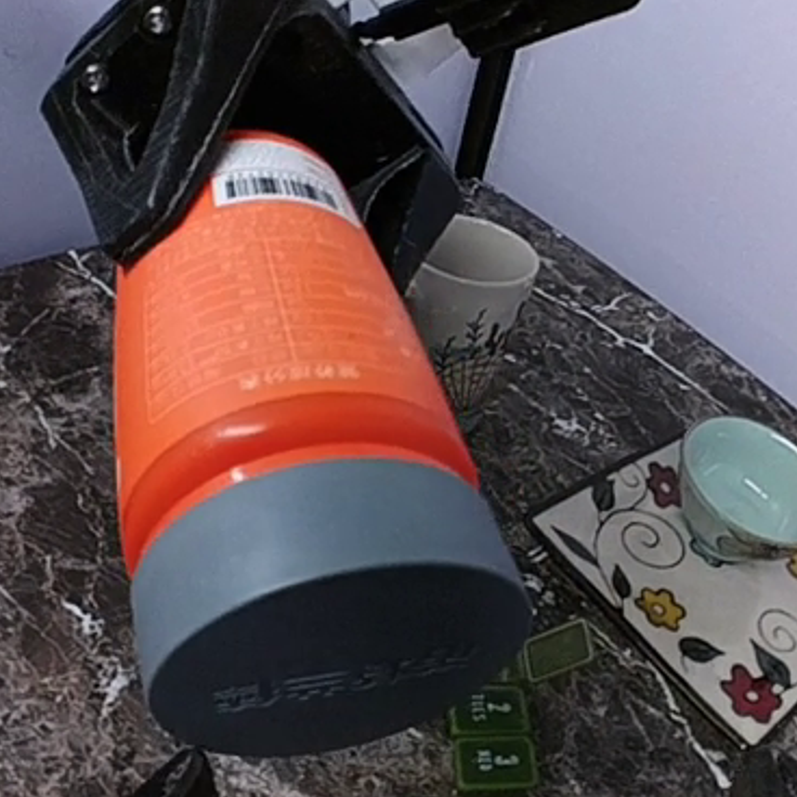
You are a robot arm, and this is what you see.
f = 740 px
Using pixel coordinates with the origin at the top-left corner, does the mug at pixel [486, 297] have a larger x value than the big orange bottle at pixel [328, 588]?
Yes
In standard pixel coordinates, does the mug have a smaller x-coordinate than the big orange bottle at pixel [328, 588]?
No
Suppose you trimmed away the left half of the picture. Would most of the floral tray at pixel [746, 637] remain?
Yes
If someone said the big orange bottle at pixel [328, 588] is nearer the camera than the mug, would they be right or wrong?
Right
